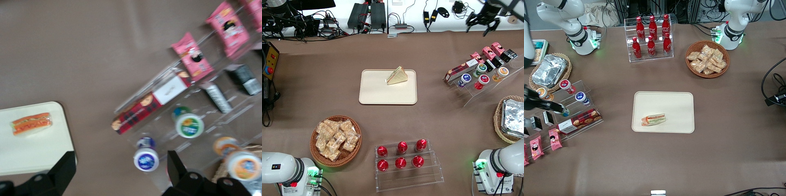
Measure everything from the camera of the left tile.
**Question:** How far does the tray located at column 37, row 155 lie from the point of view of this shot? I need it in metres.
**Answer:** about 0.602 metres

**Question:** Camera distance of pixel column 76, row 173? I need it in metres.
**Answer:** about 0.604 metres

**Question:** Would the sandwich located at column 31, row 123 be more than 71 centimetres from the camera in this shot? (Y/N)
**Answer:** N

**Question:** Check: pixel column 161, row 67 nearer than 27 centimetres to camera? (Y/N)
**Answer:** N

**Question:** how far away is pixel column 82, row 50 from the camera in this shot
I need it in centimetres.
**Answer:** about 50.9 centimetres

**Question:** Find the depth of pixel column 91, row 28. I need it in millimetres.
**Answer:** about 491 millimetres

